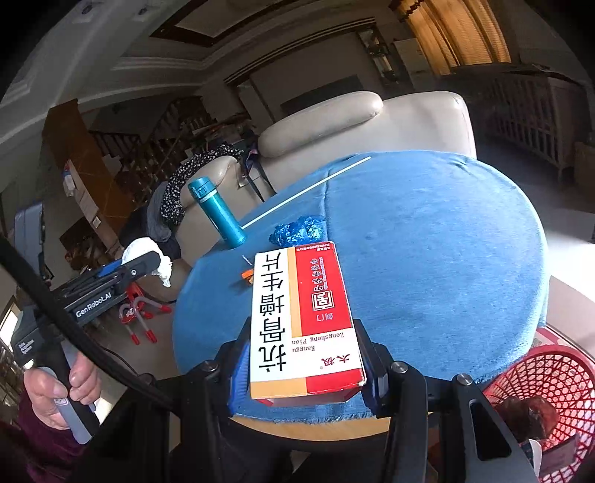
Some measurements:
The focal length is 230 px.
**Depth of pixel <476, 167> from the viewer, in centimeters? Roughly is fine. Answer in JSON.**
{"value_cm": 41}

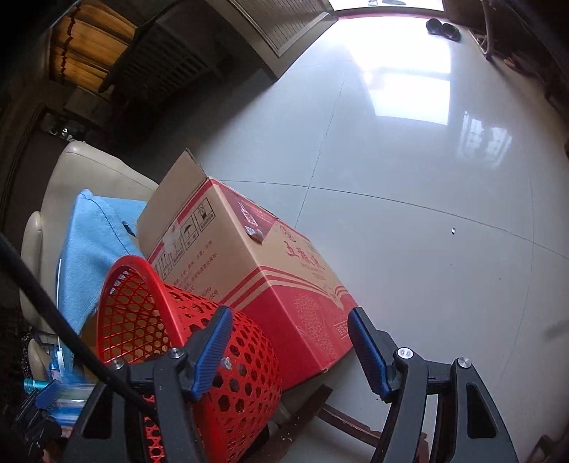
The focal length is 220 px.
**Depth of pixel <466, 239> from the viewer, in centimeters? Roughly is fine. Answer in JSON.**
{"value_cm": 44}

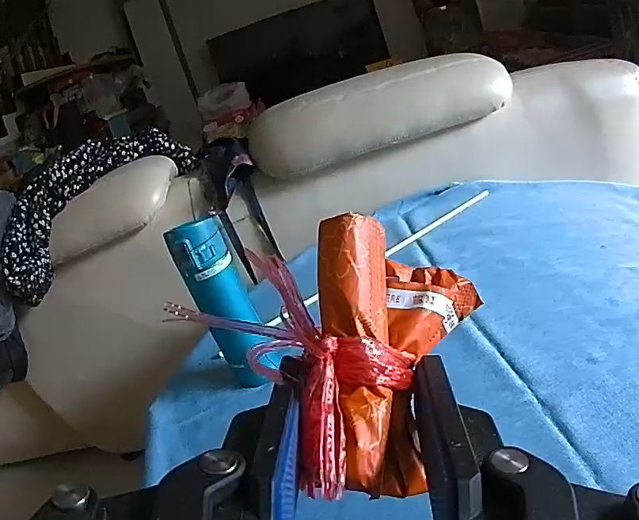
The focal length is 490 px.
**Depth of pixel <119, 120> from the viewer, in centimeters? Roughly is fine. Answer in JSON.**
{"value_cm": 338}

